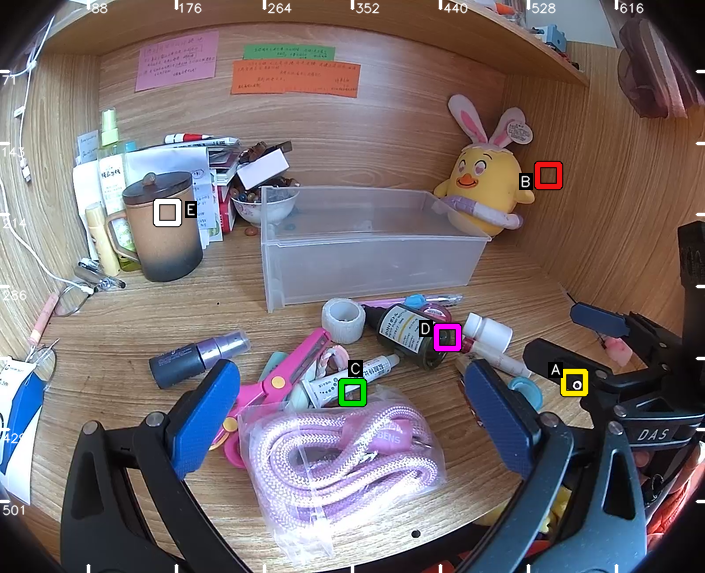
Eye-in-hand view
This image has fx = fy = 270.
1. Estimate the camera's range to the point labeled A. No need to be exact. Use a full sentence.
Measured from the camera, the point labeled A is 90 millimetres away.
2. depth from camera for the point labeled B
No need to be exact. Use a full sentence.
The point labeled B is at a depth of 364 millimetres.
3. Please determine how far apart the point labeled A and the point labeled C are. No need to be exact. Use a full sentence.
Going straight from the point labeled A to the point labeled C covers 156 millimetres.
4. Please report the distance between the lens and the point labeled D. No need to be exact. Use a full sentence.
The image puts the point labeled D at a depth of 207 millimetres.
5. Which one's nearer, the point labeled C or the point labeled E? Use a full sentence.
Measured from the camera, the closer of the point labeled C and the point labeled E is the point labeled C.
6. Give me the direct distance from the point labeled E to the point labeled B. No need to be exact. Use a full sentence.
The actual distance between the point labeled E and the point labeled B is close to 577 millimetres.
